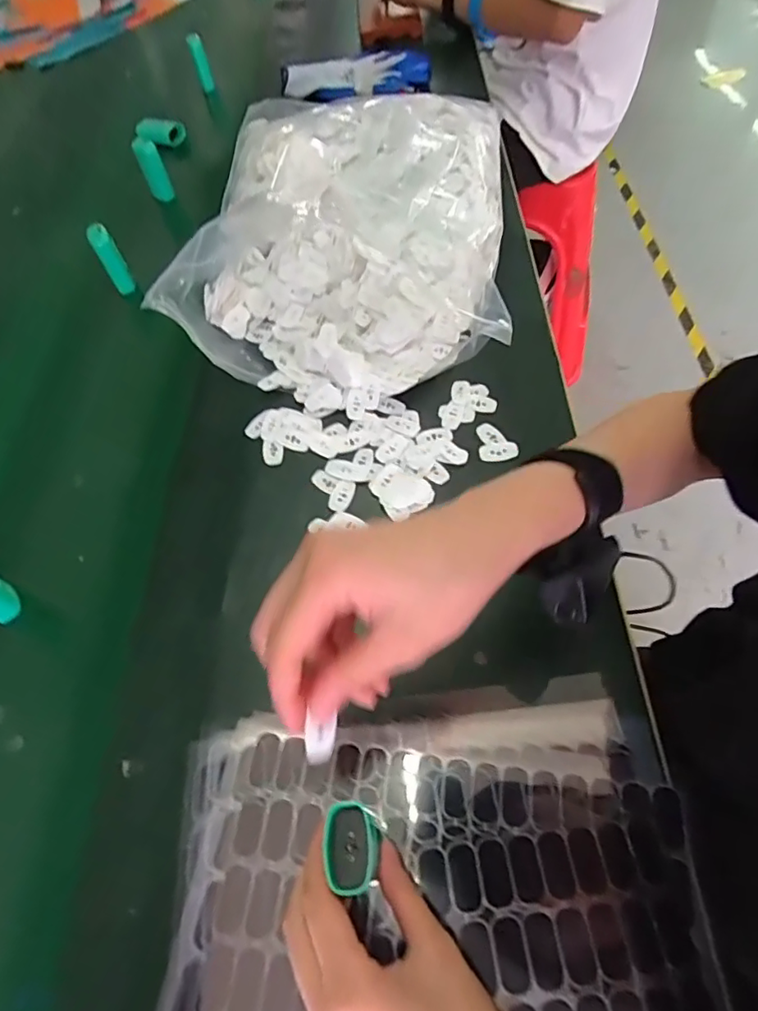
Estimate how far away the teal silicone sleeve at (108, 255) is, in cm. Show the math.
Edge pixels: (91, 224), (132, 294)
Real span ≈ 9.1 cm
Span in the image = √((132 - 91)² + (294 - 224)²) = 81 px
Focal length ≈ 550 px
Depth = focal length · real span / span in the image = 550 · 9.1 / 81 = 61.8 cm
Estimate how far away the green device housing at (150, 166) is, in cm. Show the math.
Edge pixels: (139, 137), (167, 203)
Real span ≈ 9.2 cm
Span in the image = √((167 - 139)² + (203 - 137)²) = 72 px
Depth = focal length · real span / span in the image = 550 · 9.2 / 72 = 70.3 cm
